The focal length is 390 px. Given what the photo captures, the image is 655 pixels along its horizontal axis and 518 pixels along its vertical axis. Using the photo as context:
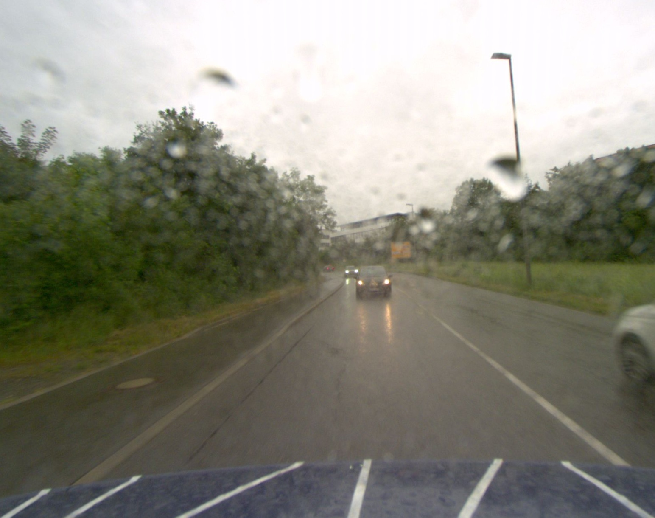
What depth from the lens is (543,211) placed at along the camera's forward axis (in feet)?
139

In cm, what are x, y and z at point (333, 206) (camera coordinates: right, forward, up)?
(91, 4219, 561)

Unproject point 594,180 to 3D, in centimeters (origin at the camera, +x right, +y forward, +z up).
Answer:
(2293, 3091, 675)

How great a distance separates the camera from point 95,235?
9998 mm

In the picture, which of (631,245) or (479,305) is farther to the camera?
(631,245)

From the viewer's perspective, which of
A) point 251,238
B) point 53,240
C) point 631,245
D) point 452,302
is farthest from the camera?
point 631,245

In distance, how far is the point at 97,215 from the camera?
35.8ft

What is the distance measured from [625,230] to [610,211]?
6.12 feet

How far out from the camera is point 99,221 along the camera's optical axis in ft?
31.1

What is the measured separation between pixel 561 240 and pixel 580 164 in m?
6.94

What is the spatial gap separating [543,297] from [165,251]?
12.8m

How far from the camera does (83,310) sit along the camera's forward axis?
30.2 feet

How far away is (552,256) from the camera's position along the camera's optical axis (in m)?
34.8

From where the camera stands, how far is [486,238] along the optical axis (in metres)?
54.3

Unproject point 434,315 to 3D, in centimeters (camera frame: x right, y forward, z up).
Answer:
(343, 1190, -178)

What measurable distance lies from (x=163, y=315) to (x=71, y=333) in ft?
8.09

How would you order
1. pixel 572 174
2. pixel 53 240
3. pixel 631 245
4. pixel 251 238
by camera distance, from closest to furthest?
pixel 53 240 → pixel 251 238 → pixel 631 245 → pixel 572 174

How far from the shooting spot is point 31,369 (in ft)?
23.8

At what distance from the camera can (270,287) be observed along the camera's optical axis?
22.0 metres

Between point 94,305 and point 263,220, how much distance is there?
39.5 feet

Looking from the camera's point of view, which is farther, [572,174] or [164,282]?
[572,174]

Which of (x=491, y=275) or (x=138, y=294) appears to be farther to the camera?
(x=491, y=275)

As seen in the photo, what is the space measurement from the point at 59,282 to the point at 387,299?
12699 mm
